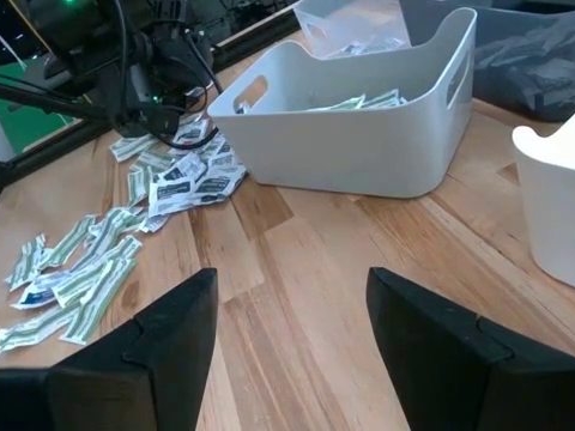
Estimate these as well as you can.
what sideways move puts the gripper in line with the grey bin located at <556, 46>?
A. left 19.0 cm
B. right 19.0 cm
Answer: B. right 19.0 cm
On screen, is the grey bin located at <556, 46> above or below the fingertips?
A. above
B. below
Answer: A. above
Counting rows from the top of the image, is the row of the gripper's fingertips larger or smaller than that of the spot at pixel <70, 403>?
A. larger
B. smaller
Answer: B. smaller
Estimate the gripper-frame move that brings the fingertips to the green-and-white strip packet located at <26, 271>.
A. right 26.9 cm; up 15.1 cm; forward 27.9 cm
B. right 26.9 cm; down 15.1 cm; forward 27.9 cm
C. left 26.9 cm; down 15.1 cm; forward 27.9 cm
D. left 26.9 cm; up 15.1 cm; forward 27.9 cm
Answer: C. left 26.9 cm; down 15.1 cm; forward 27.9 cm
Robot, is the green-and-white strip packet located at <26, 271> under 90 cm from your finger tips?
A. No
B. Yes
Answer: B. Yes
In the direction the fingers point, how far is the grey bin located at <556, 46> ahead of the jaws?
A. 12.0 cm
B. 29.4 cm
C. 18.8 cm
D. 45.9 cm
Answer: C. 18.8 cm
